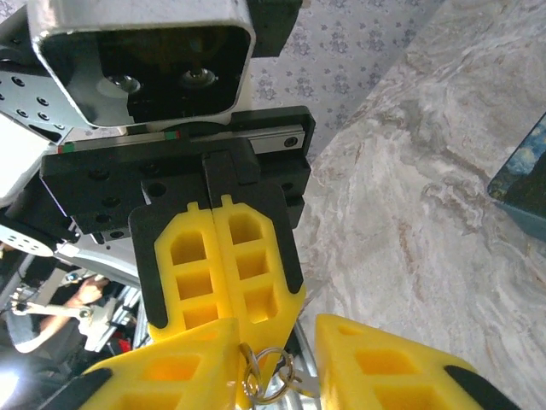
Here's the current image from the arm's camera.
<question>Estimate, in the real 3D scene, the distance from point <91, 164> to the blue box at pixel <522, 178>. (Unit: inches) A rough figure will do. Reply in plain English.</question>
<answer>The distance of point <91, 164> from the blue box at pixel <522, 178> is about 13 inches.</answer>
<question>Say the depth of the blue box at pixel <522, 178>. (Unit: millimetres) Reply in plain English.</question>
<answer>The blue box at pixel <522, 178> has a depth from the camera of 284 millimetres.</answer>
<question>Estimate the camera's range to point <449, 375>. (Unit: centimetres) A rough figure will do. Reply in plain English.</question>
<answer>Relative to the camera, point <449, 375> sits at a depth of 6 centimetres.</answer>
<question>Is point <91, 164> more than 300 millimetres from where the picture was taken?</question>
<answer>No.</answer>
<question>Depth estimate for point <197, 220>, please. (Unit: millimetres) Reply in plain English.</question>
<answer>The estimated depth of point <197, 220> from the camera is 109 millimetres.</answer>
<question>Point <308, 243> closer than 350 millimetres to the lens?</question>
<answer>No.</answer>
